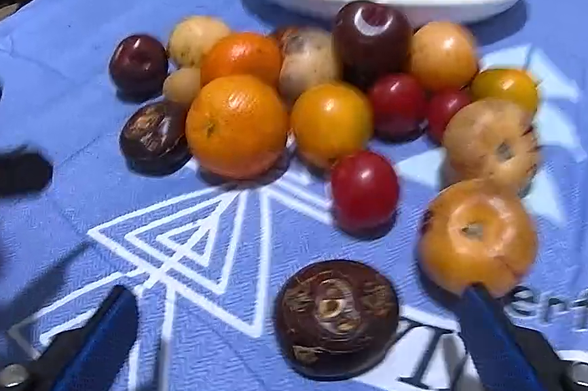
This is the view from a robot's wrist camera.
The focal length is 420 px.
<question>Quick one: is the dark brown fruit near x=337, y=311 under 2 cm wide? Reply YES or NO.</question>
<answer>NO</answer>
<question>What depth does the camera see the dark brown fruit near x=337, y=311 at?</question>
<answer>It's 12.6 cm away.</answer>
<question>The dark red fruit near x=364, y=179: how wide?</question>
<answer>It's about 2.7 cm across.</answer>
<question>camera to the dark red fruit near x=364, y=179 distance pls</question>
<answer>About 16.0 cm.</answer>
